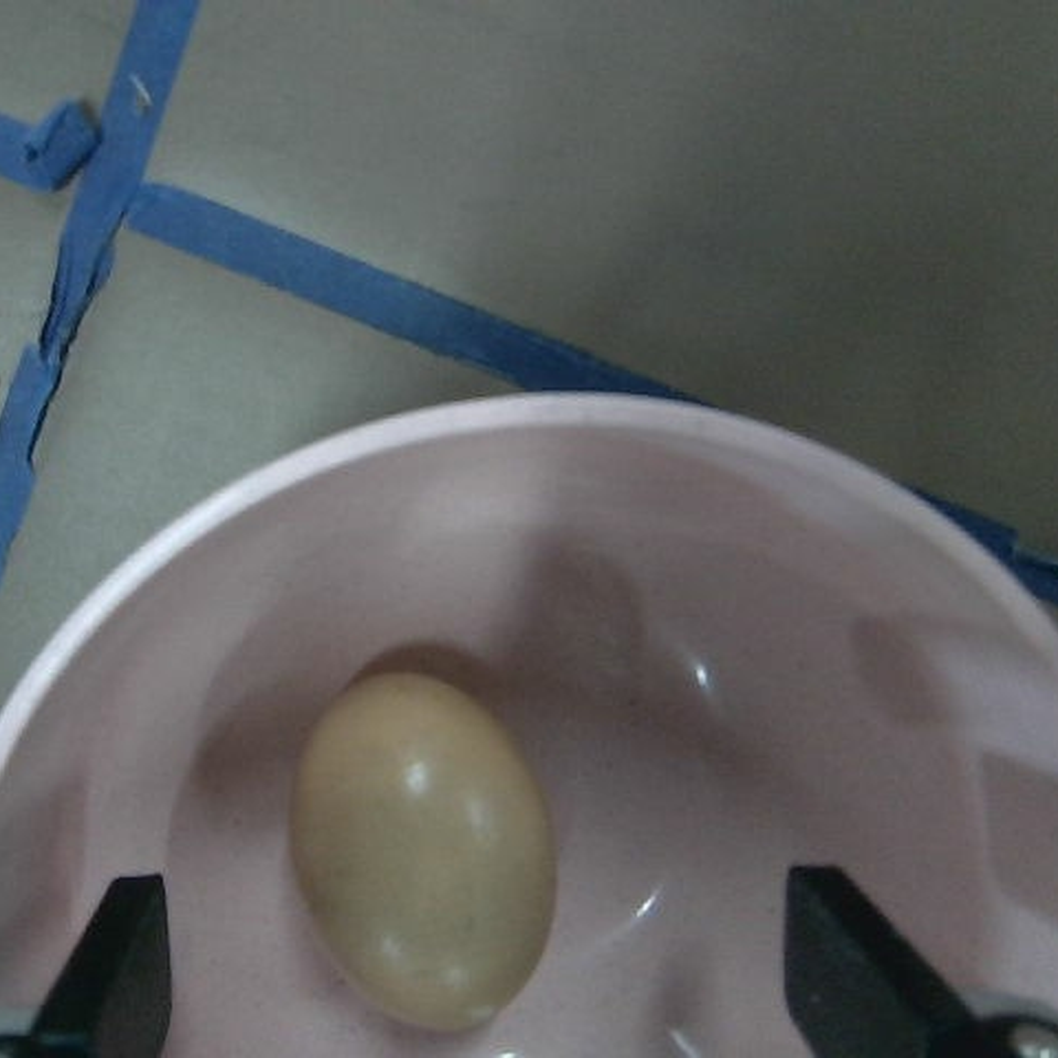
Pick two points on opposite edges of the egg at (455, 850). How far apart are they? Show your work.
Real span ~ 4.3 cm
Opposite edges: (292, 850), (554, 850)
Span in the image = 554 - 292 = 262 px
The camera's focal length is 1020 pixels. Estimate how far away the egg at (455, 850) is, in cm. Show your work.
Depth = focal length * real span / span in the image = 1020 * 4.3 / 262 = 16.7 cm
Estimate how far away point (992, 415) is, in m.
0.184
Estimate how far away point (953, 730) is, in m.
0.143
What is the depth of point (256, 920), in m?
0.183
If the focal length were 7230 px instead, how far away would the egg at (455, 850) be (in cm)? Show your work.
Depth = focal length * real span / span in the image = 7230 * 4.3 / 262 = 118.7 cm
